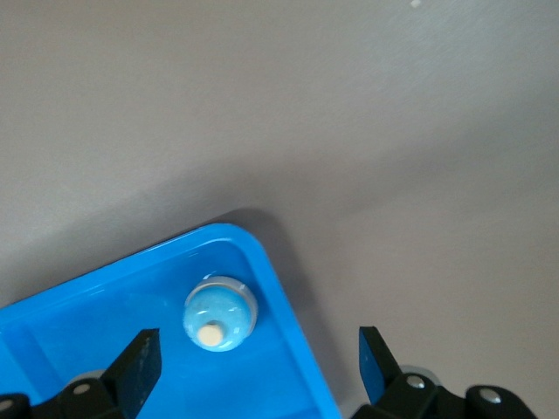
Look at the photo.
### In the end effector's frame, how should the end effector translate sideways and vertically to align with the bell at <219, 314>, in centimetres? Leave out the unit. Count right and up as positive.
[-4, -4]

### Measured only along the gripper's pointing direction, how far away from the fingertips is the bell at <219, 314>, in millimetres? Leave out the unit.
109

